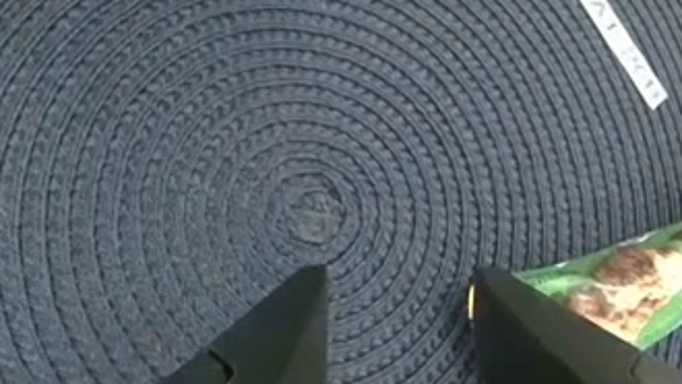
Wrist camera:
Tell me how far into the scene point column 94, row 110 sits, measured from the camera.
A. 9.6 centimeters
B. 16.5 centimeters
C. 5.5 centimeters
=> B
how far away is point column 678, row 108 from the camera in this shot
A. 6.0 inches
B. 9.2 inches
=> B
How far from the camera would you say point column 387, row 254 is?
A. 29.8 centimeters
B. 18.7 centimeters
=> B
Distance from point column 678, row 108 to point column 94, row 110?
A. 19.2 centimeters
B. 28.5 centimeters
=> A
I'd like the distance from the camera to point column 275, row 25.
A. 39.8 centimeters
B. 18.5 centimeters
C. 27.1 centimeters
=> B
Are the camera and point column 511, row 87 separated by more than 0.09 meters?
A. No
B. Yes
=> B
